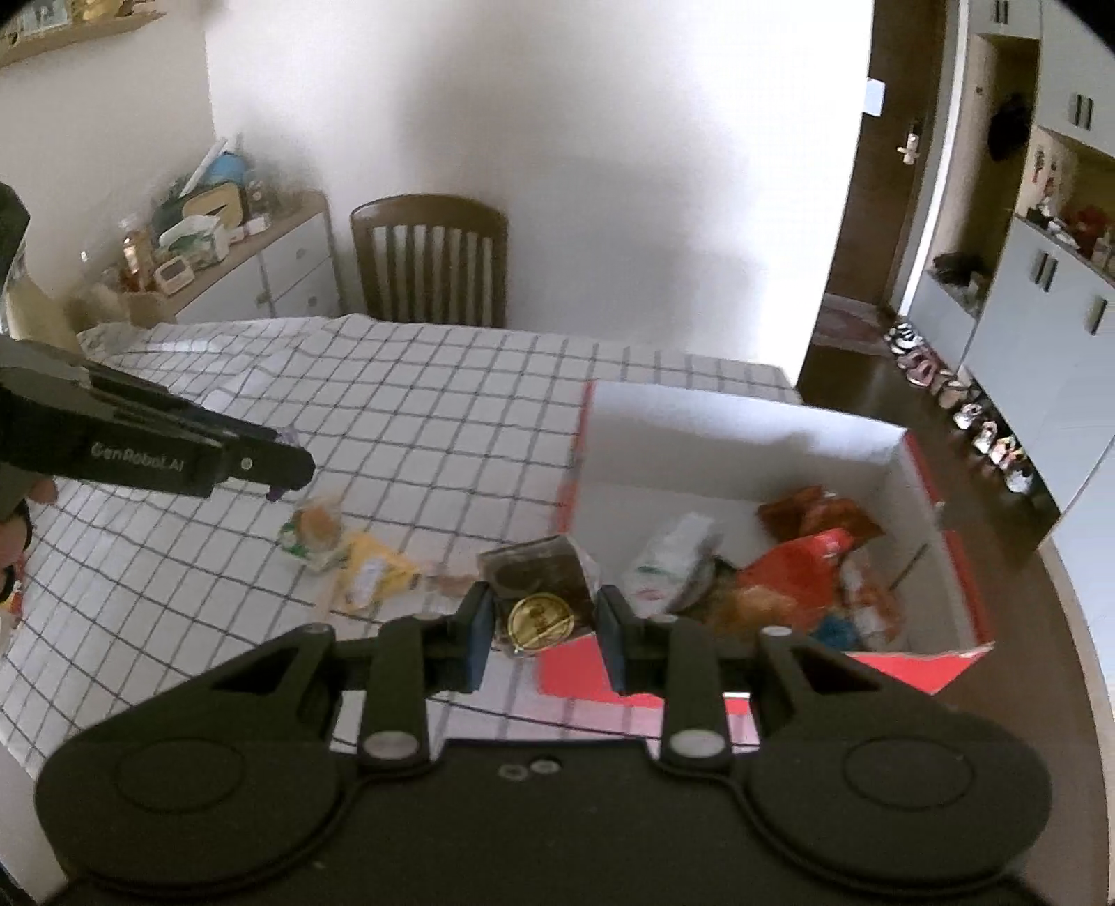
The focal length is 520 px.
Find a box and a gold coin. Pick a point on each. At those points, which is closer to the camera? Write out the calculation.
Box: pixel (656, 454), depth ≈ 43.1 cm
Gold coin: pixel (540, 621), depth ≈ 13.3 cm
Comparison: 13.3 < 43.1
Answer: gold coin
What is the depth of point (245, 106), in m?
0.937
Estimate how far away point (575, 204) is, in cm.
109.4
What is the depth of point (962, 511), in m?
1.446
